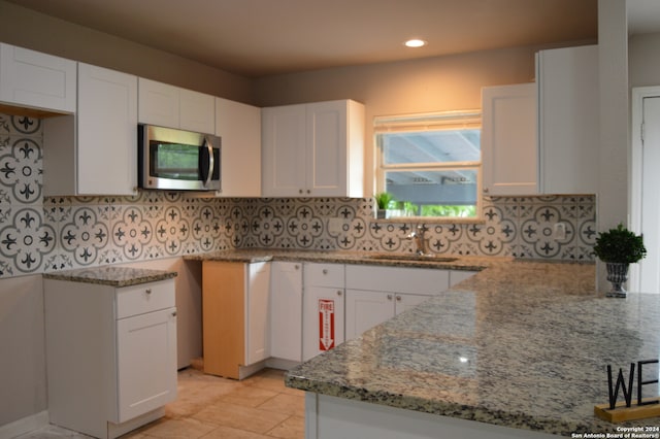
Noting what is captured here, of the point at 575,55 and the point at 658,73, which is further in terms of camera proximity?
the point at 658,73

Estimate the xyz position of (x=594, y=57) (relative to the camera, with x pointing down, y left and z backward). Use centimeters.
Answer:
(-82, -133, -272)

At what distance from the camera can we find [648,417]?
1025mm

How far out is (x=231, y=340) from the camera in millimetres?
4055

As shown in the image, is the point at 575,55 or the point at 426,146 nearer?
the point at 575,55

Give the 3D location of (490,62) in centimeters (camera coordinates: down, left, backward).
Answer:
(-118, -120, -407)

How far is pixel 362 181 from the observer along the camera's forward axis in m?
4.51

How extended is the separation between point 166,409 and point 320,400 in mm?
2504

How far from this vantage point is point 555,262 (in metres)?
3.74

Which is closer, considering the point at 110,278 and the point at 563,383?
the point at 563,383

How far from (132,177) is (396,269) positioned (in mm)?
1843

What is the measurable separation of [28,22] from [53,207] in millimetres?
1095

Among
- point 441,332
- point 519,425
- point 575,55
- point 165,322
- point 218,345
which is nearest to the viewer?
point 519,425

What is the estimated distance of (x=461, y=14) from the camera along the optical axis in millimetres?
3275

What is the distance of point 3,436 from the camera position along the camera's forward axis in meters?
3.01

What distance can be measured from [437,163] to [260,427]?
7.84ft

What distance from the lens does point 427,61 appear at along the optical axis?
4285mm

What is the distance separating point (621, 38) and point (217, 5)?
82.9 inches

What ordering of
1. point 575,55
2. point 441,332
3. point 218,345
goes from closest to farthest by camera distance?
point 441,332
point 575,55
point 218,345

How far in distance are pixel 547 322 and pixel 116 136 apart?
262 centimetres

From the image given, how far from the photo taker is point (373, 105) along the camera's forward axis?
14.7 feet

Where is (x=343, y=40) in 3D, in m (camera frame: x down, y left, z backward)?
(-1.26, -0.10, -3.81)

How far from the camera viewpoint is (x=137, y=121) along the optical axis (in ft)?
11.2
